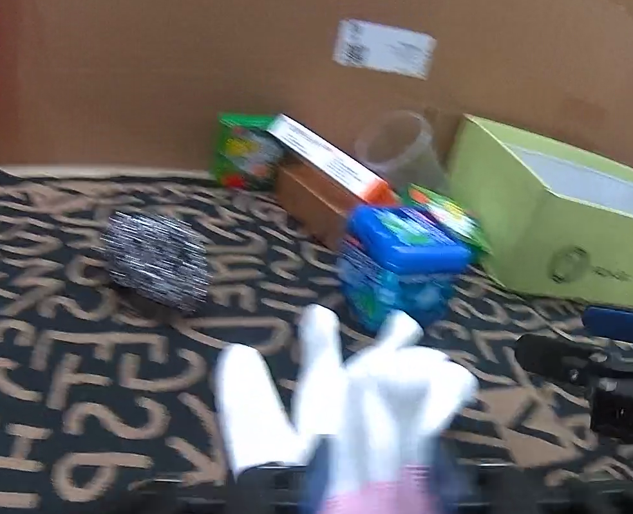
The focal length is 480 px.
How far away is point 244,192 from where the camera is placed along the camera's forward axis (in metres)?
0.396

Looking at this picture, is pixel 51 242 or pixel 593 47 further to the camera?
pixel 593 47

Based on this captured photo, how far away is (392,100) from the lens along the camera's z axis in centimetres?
41.7

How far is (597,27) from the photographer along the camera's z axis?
385mm

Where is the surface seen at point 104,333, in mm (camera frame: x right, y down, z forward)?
(-113, 37, 235)

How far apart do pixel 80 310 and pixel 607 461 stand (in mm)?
308

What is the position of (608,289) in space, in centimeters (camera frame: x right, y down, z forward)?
(24.6, 2.1, 35.3)

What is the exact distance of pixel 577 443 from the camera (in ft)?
0.732

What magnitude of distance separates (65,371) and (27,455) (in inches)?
2.01

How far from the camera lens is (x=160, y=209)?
13.68 inches

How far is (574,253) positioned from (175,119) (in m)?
0.345

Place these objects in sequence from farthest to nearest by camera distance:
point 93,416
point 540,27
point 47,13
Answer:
point 540,27 > point 47,13 > point 93,416

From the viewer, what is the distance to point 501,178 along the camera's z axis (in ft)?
1.167

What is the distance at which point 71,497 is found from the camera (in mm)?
154

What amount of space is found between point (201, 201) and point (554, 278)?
28.0 cm

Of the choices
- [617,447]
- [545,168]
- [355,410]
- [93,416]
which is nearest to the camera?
[355,410]

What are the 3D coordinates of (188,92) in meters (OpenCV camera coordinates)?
(-0.111, -0.143, 0.386)

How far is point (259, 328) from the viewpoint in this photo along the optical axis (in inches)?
10.28

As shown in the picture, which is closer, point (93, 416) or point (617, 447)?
point (93, 416)

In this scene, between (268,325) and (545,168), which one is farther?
(545,168)

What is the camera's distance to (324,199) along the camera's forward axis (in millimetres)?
346

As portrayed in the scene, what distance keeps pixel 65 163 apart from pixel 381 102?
0.293 m

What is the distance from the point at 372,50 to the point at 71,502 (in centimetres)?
38.6
